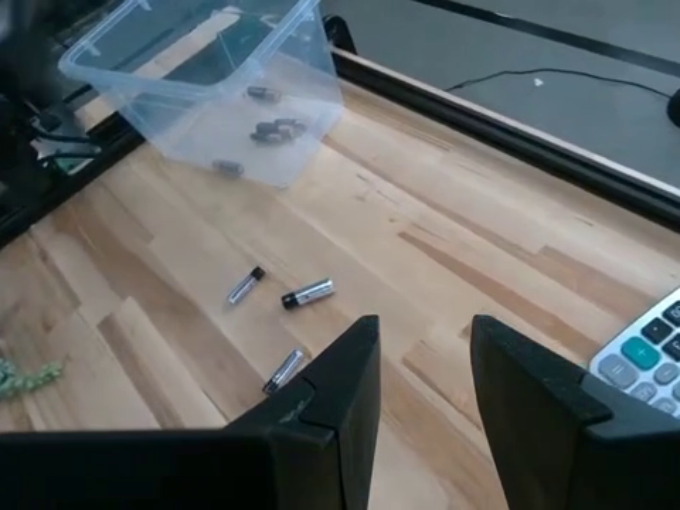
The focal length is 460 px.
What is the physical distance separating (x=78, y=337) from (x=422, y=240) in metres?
0.360

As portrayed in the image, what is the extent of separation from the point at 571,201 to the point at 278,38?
0.984ft

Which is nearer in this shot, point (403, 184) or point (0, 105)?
point (403, 184)

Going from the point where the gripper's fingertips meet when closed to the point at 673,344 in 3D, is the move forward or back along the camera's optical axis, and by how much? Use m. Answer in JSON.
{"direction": "forward", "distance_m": 0.188}

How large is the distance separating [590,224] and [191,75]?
0.526m

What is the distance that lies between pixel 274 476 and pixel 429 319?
35.8 centimetres

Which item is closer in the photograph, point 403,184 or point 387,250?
point 387,250

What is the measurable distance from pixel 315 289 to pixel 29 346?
31.5cm

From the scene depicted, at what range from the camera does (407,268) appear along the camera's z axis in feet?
1.369

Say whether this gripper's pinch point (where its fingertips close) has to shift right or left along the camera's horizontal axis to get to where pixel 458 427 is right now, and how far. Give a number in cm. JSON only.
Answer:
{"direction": "right", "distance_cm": 6.5}

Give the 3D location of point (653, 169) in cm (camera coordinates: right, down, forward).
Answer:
(99.6, -27.3, 136.2)

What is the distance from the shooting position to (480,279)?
388mm

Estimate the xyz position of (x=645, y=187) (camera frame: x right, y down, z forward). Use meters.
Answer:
(0.261, -0.058, 0.368)

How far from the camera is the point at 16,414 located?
461mm

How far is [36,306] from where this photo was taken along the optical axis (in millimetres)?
537

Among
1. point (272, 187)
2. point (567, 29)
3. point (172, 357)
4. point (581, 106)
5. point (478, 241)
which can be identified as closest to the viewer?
point (478, 241)

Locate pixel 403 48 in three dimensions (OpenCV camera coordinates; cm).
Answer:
(29.7, -96.0, 212.2)

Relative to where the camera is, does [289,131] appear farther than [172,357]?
Yes

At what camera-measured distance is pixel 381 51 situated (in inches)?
84.90

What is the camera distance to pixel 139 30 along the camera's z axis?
1.859 feet

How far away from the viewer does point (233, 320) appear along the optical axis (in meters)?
0.444

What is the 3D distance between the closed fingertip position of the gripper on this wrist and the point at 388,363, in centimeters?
27.5

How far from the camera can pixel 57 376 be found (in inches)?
18.55

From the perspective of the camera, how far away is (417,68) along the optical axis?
79.11 inches

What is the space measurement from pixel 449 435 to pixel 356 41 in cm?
227.4

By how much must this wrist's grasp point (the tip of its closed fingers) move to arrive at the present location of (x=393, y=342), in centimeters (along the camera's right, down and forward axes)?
(2.3, 5.4, 27.4)

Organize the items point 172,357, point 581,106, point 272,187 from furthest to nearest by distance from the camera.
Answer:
1. point 581,106
2. point 272,187
3. point 172,357
